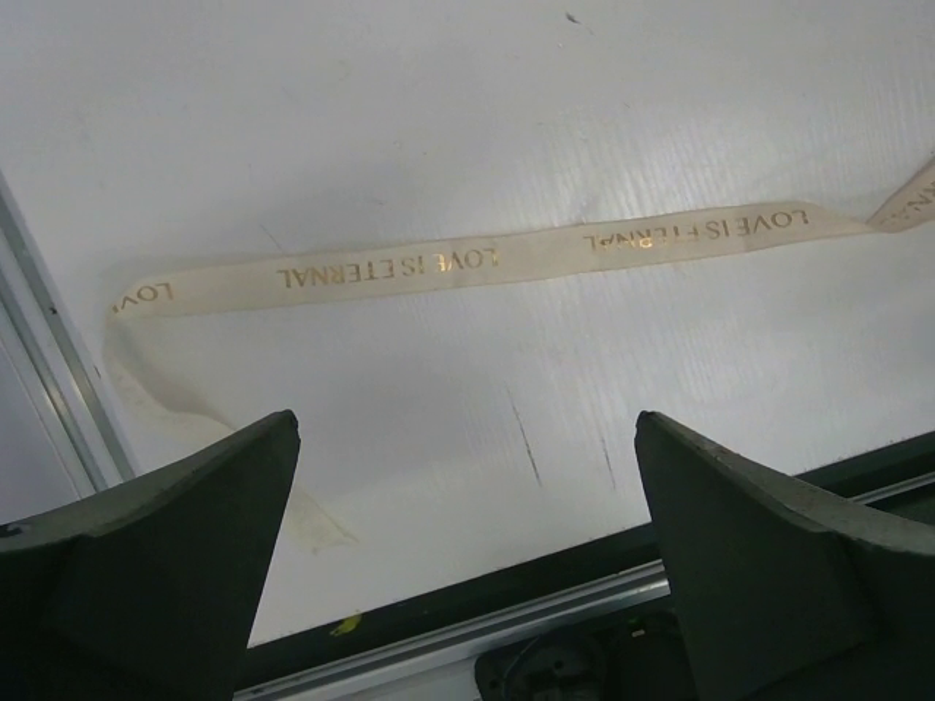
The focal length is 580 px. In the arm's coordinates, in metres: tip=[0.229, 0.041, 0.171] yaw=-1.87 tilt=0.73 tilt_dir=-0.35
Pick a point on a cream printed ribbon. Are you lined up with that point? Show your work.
Cream printed ribbon: pixel (313, 278)
Going straight down, the gripper lands at: (454, 347)
Offset right in the image: about -0.073 m
Offset up in the image: about 0.037 m
Image right, in the arm's axes = (cos(yaw), sin(yaw)) = (cos(-1.87), sin(-1.87)) = (-0.295, -0.956)
Image up, in the arm's axes = (-sin(yaw), cos(yaw)) = (0.956, -0.295)
Move = offset right * image right + offset up * image up = -0.073 * (-0.295, -0.956) + 0.037 * (0.956, -0.295) = (0.057, 0.059) m
Target = tip + move = (0.229, 0.041) + (0.057, 0.059) = (0.286, 0.100) m
Distance to move = sqrt(0.057^2 + 0.059^2) = 0.082 m
Lined up (within 0.02 m)? 0.082 >= 0.02, so no
